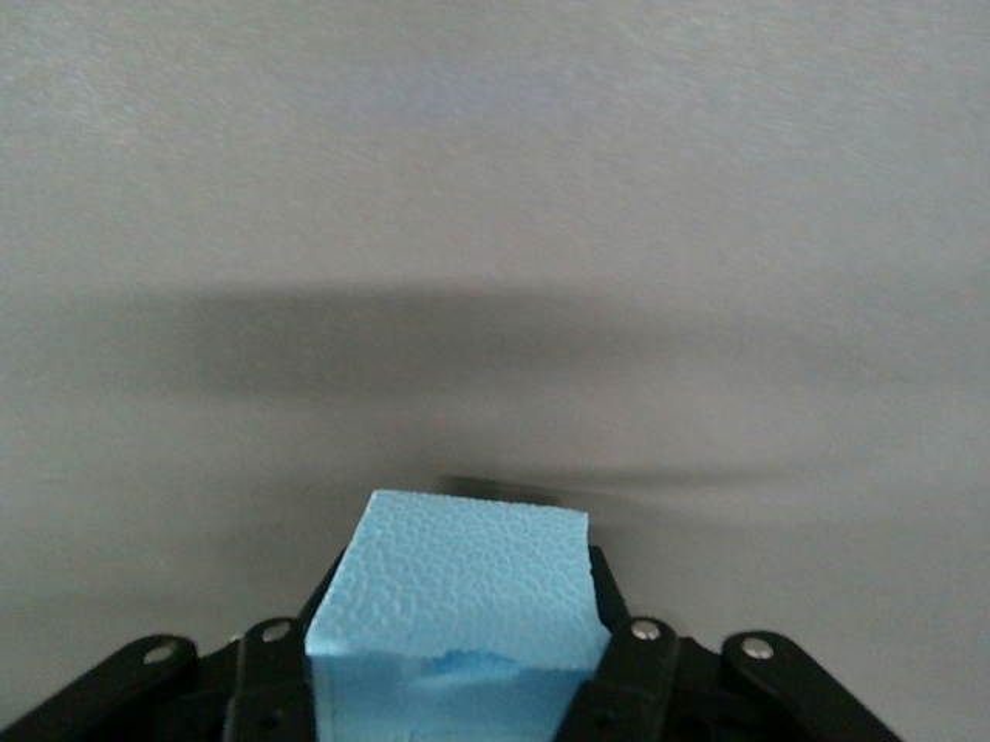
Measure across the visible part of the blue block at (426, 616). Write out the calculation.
Actual size ≈ 5.4 cm
Endpoints: (316, 616), (596, 616)
Size in pixels = 596 - 316 = 280 px
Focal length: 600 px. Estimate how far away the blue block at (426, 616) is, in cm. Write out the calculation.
Depth = focal length × actual size / size in pixels = 600 × 5.4 / 280 = 11.6 cm
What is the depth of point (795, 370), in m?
0.159
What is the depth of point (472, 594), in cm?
12.1
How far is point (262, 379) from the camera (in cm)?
17.0
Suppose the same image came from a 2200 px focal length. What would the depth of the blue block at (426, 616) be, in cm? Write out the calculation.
Depth = focal length × actual size / size in pixels = 2200 × 5.4 / 280 = 42.4 cm
